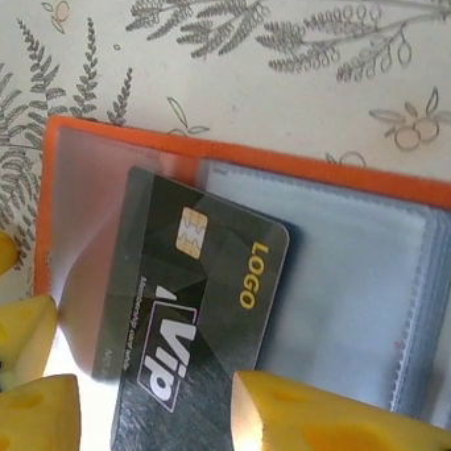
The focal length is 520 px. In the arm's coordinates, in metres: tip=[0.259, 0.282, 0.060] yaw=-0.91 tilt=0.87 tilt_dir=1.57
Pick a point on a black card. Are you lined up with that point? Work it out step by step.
Black card: at (197, 257)
Spot straight below the gripper: (255, 360)
Gap right in the image ≈ -0.015 m
Gap up in the image ≈ 0.023 m
Image right, in the arm's axes = (cos(yaw), sin(yaw)) = (cos(-0.91), sin(-0.91)) = (0.614, -0.790)
Image up, in the arm's axes = (-sin(yaw), cos(yaw)) = (0.790, 0.614)
Move = gap right * image right + gap up * image up = -0.015 * (0.614, -0.790) + 0.023 * (0.790, 0.614) = (0.009, 0.026) m
New position = tip + move = (0.259, 0.282) + (0.009, 0.026) = (0.268, 0.308) m
Distance to move = sqrt(0.009^2 + 0.026^2) = 0.028 m
Lined up (within 0.02 m)? 0.028 >= 0.02, so no
